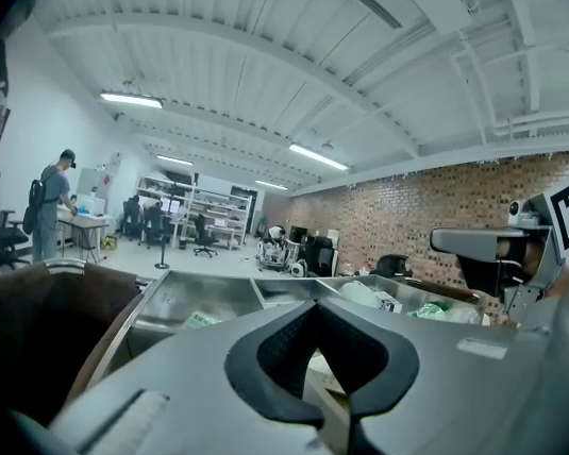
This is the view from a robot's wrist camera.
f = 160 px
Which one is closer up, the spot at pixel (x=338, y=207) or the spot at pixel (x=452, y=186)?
the spot at pixel (x=452, y=186)

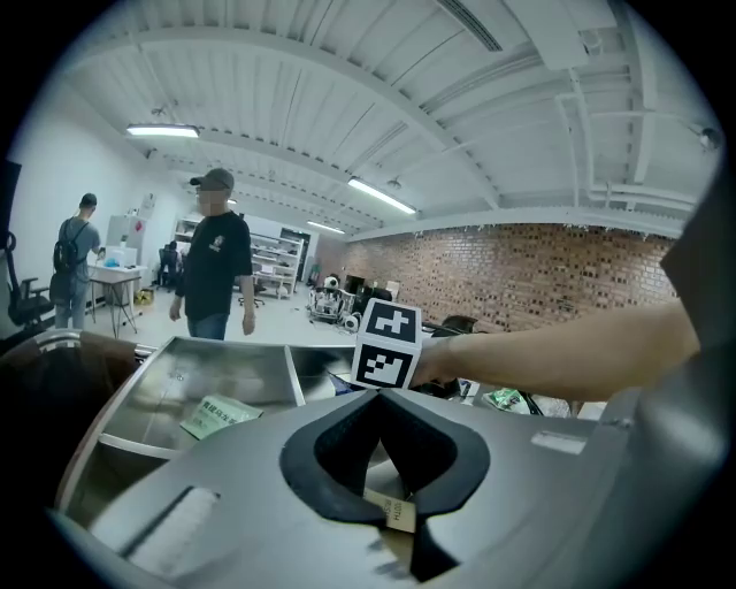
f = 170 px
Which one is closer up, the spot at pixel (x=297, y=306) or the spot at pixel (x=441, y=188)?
the spot at pixel (x=441, y=188)

